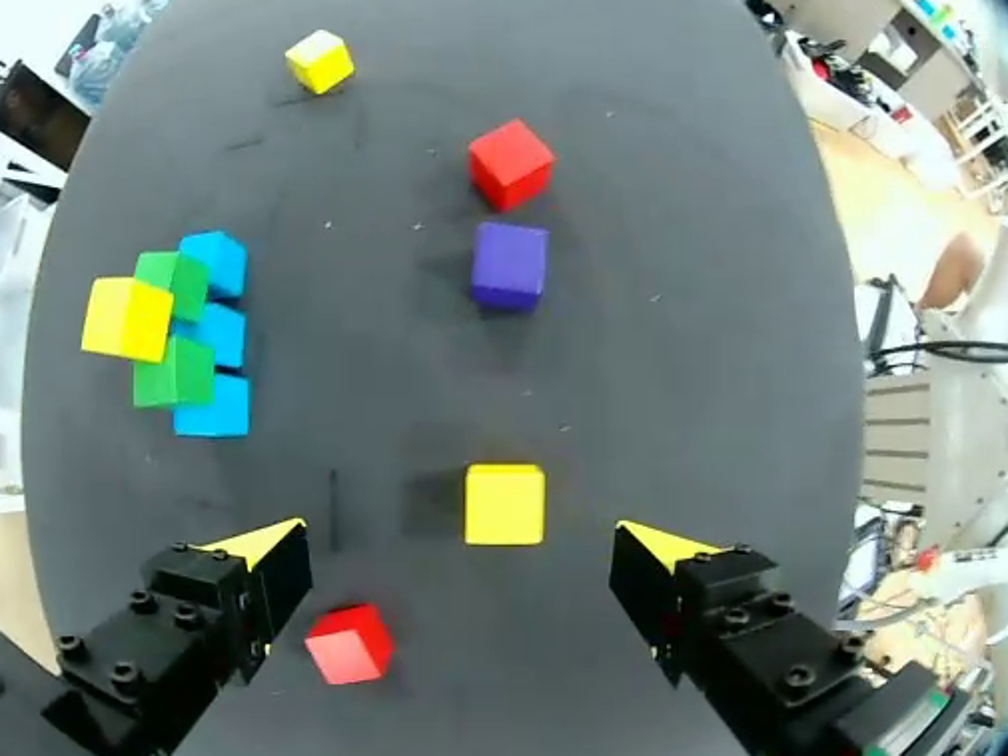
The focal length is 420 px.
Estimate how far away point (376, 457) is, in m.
0.199
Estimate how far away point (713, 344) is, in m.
0.193
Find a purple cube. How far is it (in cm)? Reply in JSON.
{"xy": [507, 280], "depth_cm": 17.3}
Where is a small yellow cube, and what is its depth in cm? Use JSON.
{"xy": [322, 64], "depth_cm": 20.5}
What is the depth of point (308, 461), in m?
0.201
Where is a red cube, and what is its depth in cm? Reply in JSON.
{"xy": [511, 164], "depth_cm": 17.9}
